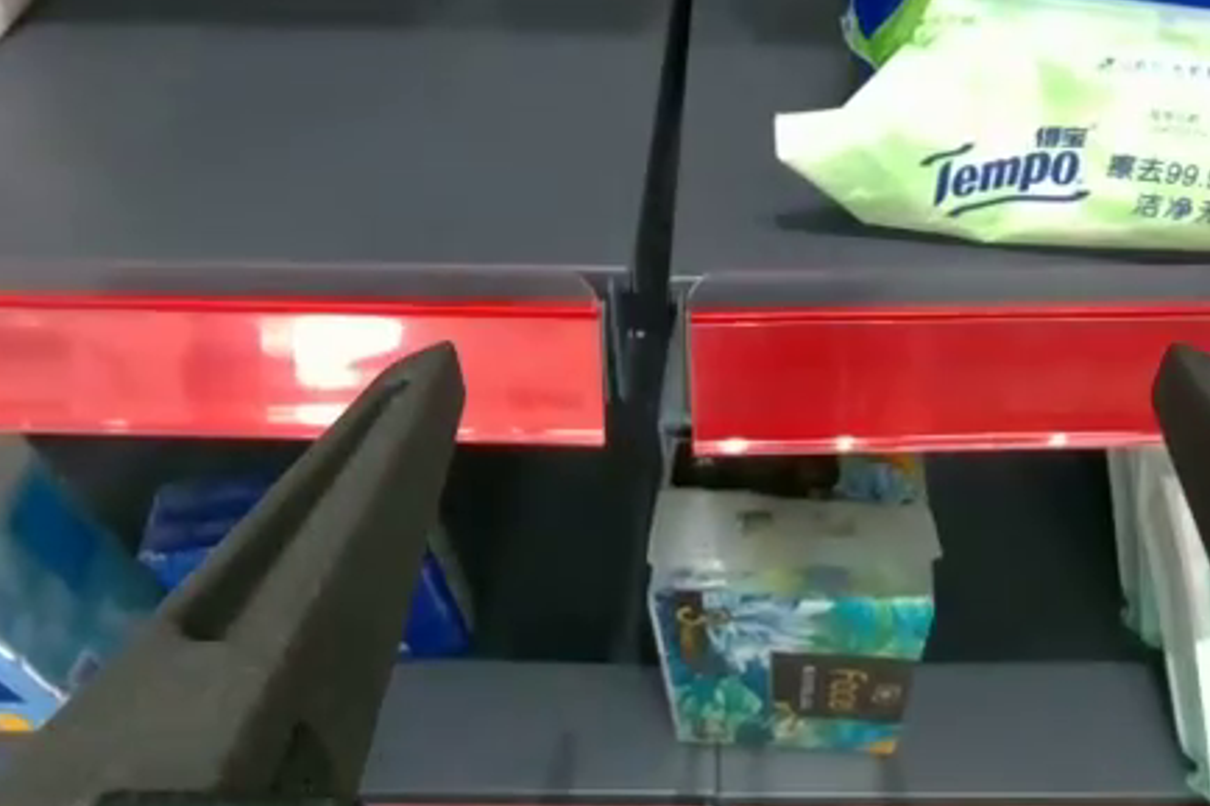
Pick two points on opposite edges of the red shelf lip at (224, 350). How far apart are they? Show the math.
Real span ≈ 3.9 cm
Edges: (224, 299), (224, 436)
Apparent span = 436 - 299 = 137 px
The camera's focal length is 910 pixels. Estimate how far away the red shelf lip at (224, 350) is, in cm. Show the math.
Distance = focal length × real span / apparent span = 910 × 3.9 / 137 = 25.9 cm
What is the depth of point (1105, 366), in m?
0.235
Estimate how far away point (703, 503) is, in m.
0.441
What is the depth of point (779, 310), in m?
0.235
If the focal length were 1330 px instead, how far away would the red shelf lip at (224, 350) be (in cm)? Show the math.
Distance = focal length × real span / apparent span = 1330 × 3.9 / 137 = 37.9 cm
